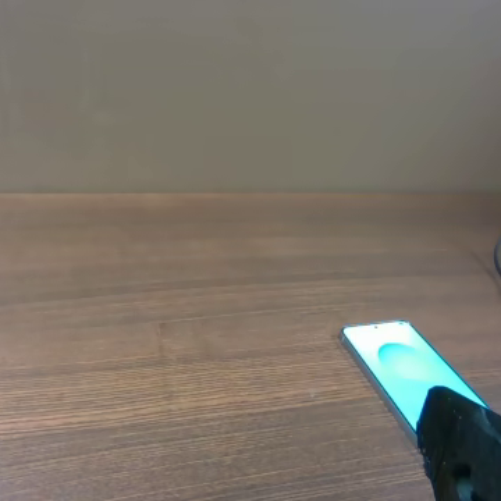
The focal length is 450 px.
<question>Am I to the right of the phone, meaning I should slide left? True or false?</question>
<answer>false</answer>
